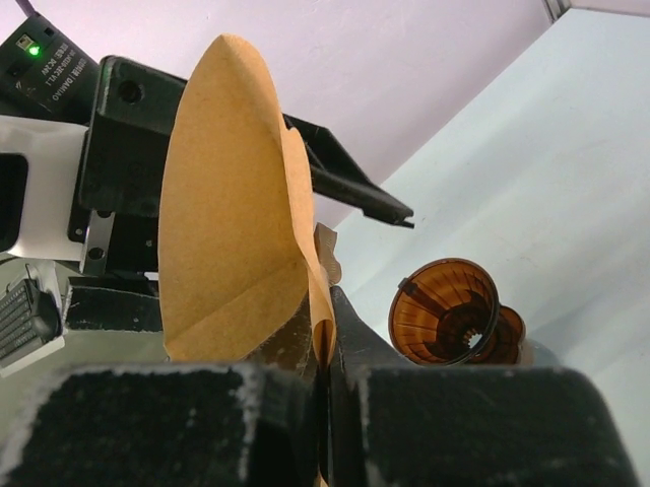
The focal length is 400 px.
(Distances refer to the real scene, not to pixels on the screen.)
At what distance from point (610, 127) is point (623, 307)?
0.909ft

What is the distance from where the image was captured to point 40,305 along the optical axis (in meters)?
0.773

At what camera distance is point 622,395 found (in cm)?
39.9

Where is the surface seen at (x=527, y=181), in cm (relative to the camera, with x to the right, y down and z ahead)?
(30.5, -10.0, 60.9)

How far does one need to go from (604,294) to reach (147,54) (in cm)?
76.5

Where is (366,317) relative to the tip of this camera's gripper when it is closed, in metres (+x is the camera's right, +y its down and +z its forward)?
(0.065, 0.108, 0.544)

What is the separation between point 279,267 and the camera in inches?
5.37

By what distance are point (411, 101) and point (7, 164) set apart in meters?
0.785

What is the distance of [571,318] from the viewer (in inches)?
18.40

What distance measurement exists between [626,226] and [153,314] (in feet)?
1.756

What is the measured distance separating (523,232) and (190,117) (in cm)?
54.9

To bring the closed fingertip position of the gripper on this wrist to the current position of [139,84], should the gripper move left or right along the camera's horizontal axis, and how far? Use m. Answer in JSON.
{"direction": "left", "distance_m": 0.071}

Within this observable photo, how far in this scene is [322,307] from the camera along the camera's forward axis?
112 mm

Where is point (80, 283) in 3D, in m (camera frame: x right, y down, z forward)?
(-0.105, 0.016, 0.166)

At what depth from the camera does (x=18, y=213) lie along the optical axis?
16.4 centimetres

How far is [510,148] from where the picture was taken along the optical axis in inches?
26.24

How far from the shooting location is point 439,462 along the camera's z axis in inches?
1.16

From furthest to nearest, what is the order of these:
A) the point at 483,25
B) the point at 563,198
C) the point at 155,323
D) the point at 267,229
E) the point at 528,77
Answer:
the point at 483,25 → the point at 528,77 → the point at 563,198 → the point at 155,323 → the point at 267,229

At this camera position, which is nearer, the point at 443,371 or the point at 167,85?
the point at 443,371

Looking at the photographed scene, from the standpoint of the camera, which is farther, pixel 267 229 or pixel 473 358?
pixel 473 358

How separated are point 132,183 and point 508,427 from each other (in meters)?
0.174

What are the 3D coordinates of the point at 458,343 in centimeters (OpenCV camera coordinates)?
(13.0, 9.8, 39.9)

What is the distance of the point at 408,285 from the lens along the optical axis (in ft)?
1.299

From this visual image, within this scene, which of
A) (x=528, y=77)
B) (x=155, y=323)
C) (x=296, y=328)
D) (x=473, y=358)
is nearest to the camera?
(x=296, y=328)

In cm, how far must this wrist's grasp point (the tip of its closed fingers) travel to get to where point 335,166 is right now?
6.7

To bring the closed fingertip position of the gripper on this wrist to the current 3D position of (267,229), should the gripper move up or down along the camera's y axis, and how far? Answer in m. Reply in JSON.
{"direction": "up", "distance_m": 0.022}

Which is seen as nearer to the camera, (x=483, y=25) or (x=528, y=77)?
(x=528, y=77)
